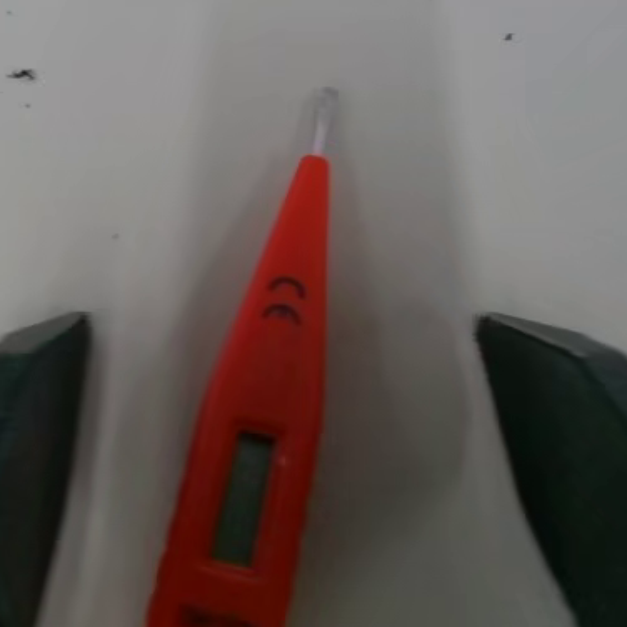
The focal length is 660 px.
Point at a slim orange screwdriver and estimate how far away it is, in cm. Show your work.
Pixel: (265, 419)
Edges: (208, 385), (322, 414)
Size in pixels = sqrt((322 - 208)^2 + (414 - 385)^2) = 118 px
Physical size ≈ 1.5 cm
Distance = focal length * physical size / size in pixels = 660 * 1.5 / 118 = 8.4 cm
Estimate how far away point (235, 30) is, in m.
0.120
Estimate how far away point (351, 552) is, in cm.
9.3
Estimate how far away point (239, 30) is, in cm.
12.0
